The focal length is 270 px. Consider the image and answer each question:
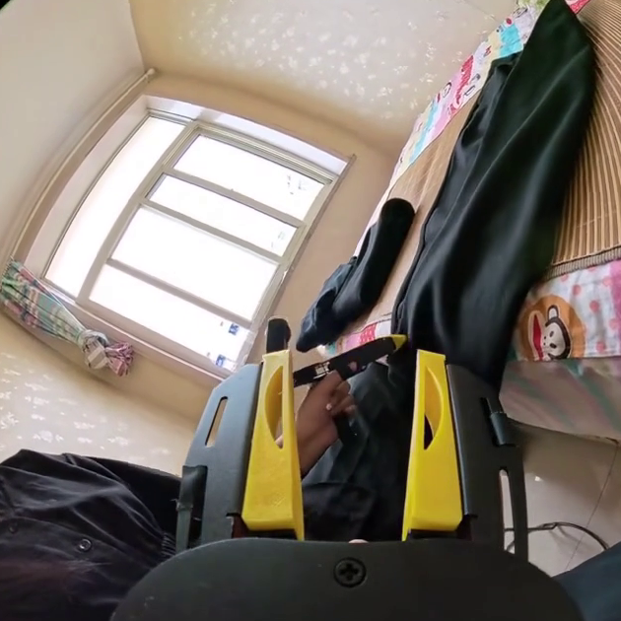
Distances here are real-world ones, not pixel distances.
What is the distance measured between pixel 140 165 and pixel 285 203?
1284 mm

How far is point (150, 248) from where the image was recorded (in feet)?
6.084

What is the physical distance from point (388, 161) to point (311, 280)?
41.25 inches

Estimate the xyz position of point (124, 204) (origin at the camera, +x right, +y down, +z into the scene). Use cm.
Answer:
(-145.0, -86.3, 185.7)

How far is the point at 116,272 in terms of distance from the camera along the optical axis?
180.4 cm

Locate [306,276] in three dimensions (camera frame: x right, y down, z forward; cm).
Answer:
(-3.0, -21.5, 174.9)

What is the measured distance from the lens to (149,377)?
164.5 cm

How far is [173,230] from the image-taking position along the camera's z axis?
188.3cm

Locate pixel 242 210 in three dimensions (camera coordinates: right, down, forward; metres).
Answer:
(-0.489, -0.718, 1.922)

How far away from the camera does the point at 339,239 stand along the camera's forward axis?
177.0cm

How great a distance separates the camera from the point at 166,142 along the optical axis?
1950mm

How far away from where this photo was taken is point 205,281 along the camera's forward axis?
1844mm

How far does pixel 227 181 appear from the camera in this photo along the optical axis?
6.390ft

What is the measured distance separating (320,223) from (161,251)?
3.744 ft

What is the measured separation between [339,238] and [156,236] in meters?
1.319

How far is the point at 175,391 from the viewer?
1.648 metres

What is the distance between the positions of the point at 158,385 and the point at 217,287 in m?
0.758

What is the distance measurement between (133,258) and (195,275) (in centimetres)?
53.4
